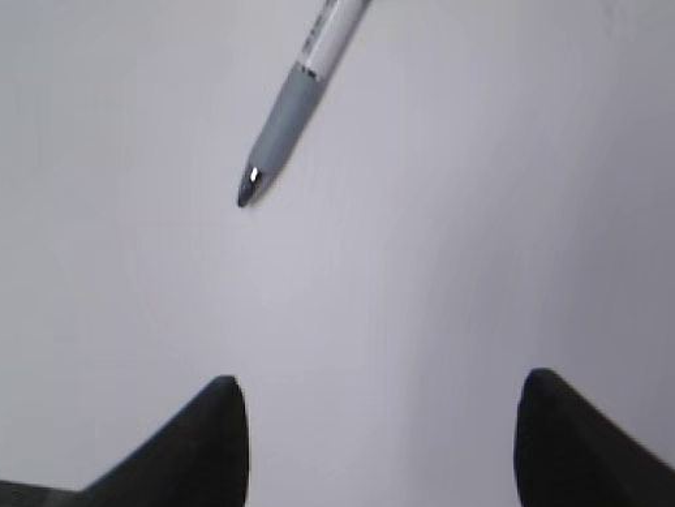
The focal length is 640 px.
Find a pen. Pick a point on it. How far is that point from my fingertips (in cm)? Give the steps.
Where the fingertips would meet: pixel (383, 423), depth ≈ 12.1 cm
Pen: pixel (301, 91), depth ≈ 22.4 cm
Forward = object depth − fingertip depth = 22.4 − 12.1 = 10.3 cm
Right of the fingertips ≈ -3.0 cm
Down from the fingertips ≈ -9.4 cm
Distance = √(forward² + right² + down²) = √(10.3² + (-3.0)² + (-9.4)²) = 14.3 cm
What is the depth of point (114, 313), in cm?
25.1
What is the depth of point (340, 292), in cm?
24.4
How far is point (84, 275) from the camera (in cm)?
24.9
